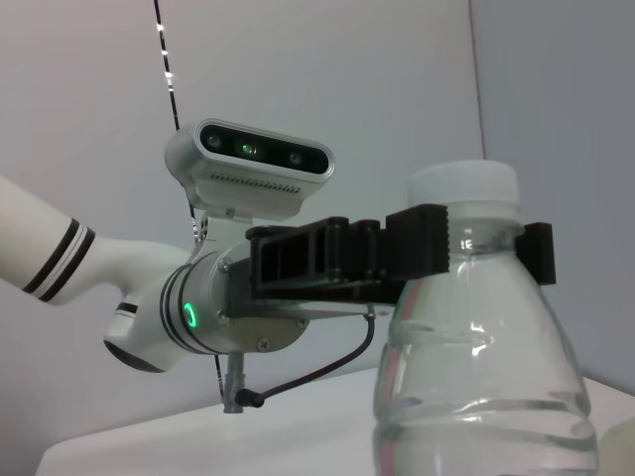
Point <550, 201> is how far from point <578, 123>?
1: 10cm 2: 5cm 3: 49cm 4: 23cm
1: 10cm
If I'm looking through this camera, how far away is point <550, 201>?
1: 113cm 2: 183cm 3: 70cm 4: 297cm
3: 70cm
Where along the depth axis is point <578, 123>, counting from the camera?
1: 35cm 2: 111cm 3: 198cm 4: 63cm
4: 63cm
